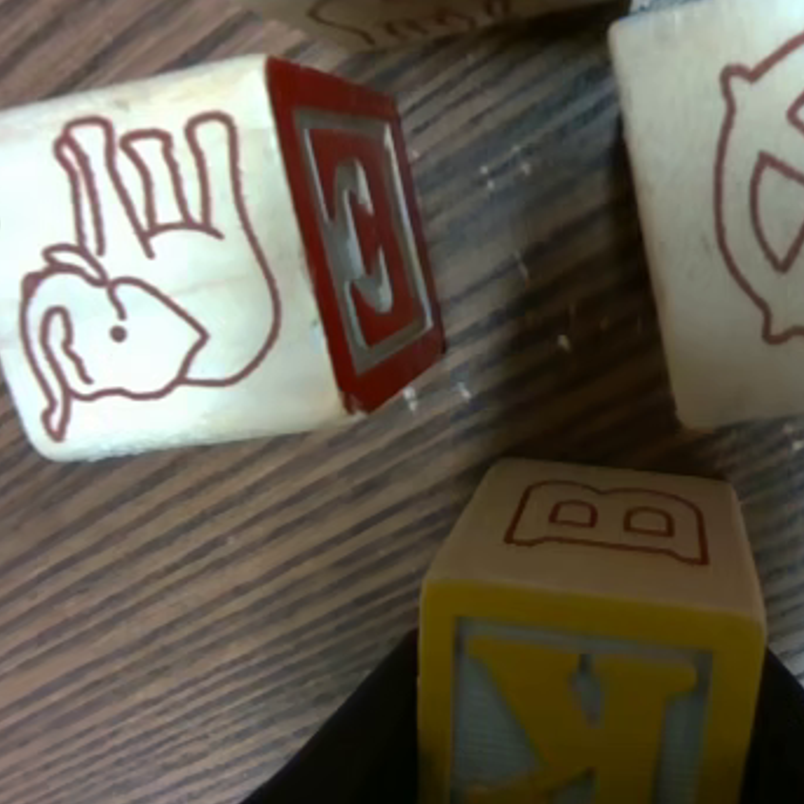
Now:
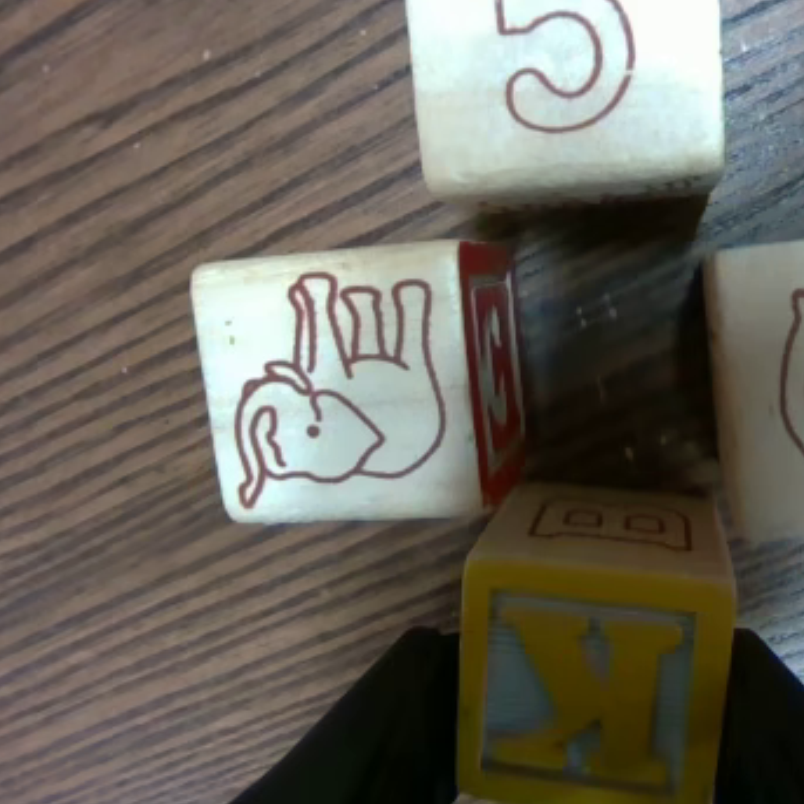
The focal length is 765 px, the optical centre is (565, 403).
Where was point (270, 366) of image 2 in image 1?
[50, 253]
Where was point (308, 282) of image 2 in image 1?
[76, 132]
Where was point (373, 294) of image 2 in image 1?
[162, 138]
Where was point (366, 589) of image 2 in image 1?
[278, 532]
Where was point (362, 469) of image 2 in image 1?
[186, 378]
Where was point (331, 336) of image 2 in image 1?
[118, 203]
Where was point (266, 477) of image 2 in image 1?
[71, 399]
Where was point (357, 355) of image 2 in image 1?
[155, 225]
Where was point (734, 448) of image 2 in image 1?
[662, 304]
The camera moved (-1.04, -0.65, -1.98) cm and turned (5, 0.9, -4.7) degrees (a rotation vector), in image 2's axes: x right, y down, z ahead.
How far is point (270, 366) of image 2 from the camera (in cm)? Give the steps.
Match in image 1: (50, 253)
Lens distortion: small
With the camera's turn undone = (50, 253) rotated by (-5, -0.9, 4.7) degrees = (52, 278)
Disparity in x = 52 - 270 = -218 px
Pixels from centre = 52 - 565 = -513 px
Depth = (focal length * move right - pixels from centre * move ahead) / disparity = (765 * (-1.04) - (-513) * (-1.98)) / (-218) = (-795.6 - 1015.74) / (-218) = -1811.34 / (-218) = 8.3 cm
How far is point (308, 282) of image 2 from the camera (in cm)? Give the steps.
Match in image 1: (76, 132)
Lens distortion: small
With the camera's turn undone = (76, 132) rotated by (-5, -0.9, 4.7) degrees = (94, 164)
Disparity in x = 94 - 308 = -214 px
Pixels from centre = 94 - 565 = -471 px
Depth = (focal length * move right - pixels from centre * move ahead) / disparity = (765 * (-1.04) - (-471) * (-1.98)) / (-214) = (-795.6 - 932.58) / (-214) = -1728.18 / (-214) = 8.1 cm
